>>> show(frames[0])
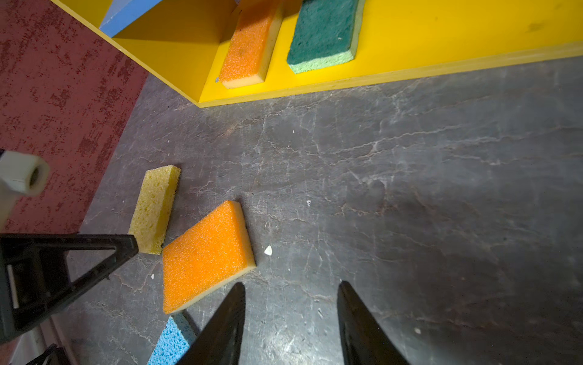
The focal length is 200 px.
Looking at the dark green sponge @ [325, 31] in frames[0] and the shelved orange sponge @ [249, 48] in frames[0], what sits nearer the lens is the dark green sponge.
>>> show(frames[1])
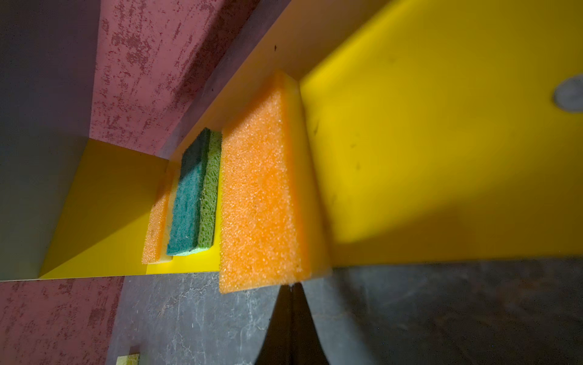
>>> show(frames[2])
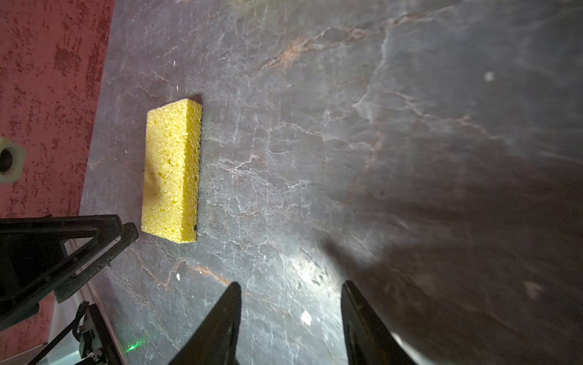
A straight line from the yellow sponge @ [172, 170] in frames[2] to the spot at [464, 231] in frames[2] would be 21.0 centimeters long.
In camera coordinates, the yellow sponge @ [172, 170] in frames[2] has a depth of 18.8 centimeters.
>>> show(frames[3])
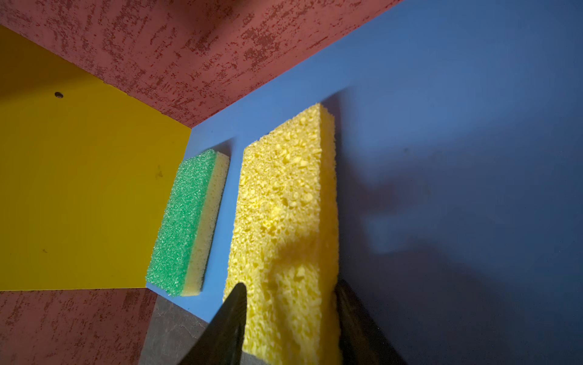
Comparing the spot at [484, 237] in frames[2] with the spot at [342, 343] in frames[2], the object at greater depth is the spot at [342, 343] in frames[2].
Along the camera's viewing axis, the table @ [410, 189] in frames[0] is 15.5 centimeters out.
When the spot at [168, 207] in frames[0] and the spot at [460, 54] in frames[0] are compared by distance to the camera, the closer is the spot at [460, 54] in frames[0].
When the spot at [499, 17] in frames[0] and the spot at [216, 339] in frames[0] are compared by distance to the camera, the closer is the spot at [216, 339] in frames[0].
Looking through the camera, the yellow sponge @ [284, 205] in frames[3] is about 10.7 centimeters away.
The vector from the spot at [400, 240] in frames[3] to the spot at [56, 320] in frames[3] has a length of 67.0 centimeters.
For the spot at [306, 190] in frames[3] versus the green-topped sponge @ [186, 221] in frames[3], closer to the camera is the spot at [306, 190] in frames[3].
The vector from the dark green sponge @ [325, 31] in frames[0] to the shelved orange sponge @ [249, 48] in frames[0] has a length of 10.8 centimeters.
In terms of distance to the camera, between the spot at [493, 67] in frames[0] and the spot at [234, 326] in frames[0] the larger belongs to the spot at [493, 67] in frames[0].
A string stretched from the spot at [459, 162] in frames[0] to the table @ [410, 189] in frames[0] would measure 3.6 centimeters.
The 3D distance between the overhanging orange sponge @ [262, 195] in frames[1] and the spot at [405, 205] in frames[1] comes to 6.9 centimeters.
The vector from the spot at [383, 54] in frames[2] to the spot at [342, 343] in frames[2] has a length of 14.9 centimeters.
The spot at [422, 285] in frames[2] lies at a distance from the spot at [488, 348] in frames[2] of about 2.8 centimeters.
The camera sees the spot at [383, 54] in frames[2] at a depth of 10.8 centimeters.
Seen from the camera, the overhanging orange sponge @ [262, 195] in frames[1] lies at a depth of 11.3 centimeters.
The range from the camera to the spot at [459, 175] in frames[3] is 8.1 centimeters.
